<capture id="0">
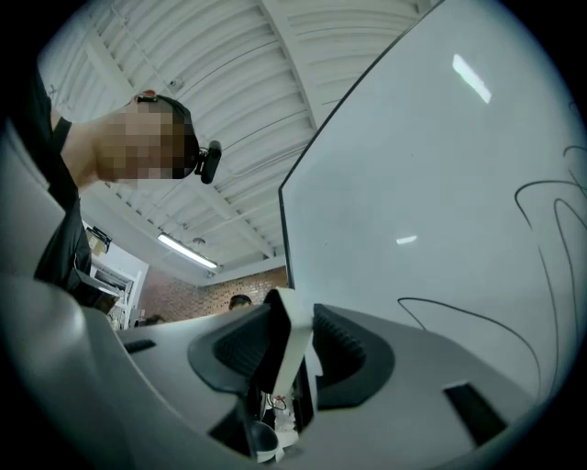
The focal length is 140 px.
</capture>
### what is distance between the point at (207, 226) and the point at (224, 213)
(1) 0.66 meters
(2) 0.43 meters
(1)

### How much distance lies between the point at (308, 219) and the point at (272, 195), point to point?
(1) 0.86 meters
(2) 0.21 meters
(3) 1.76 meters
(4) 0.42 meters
(3)

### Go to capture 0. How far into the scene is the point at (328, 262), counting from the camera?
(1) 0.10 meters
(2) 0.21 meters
(2)

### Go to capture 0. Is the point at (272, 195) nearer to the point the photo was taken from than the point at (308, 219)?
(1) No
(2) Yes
(1)

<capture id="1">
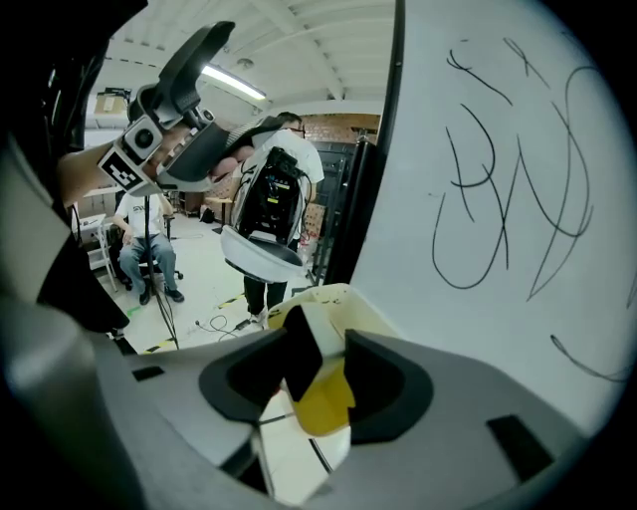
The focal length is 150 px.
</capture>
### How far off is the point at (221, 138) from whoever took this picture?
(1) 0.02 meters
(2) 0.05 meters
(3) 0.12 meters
(3)

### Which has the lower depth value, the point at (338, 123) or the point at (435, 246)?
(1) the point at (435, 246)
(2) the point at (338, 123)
(1)

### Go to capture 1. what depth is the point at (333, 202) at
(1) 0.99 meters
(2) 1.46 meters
(2)

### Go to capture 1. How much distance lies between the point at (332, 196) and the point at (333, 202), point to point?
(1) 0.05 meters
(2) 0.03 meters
(1)

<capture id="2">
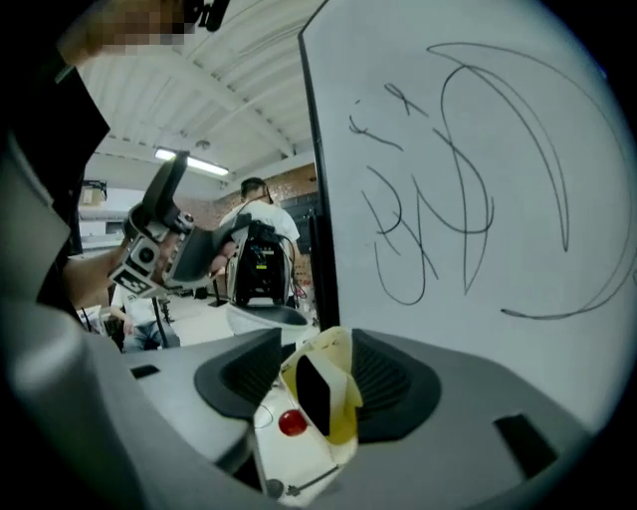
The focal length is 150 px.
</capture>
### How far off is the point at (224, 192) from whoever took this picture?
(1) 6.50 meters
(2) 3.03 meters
(2)

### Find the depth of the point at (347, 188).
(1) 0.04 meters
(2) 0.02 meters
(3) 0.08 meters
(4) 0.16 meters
(4)

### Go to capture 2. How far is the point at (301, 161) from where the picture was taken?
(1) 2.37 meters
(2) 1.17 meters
(1)

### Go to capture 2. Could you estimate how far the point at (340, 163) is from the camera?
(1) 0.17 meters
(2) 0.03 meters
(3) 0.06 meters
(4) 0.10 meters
(1)

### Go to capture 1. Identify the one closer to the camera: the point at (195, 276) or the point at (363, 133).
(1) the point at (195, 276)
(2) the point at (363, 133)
(2)

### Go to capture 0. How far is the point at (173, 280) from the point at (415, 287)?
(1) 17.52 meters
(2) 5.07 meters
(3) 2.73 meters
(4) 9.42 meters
(2)

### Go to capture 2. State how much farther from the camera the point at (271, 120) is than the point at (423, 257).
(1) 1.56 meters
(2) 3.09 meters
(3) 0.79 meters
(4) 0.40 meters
(1)

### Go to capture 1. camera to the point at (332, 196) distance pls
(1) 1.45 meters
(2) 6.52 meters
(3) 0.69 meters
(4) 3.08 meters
(1)

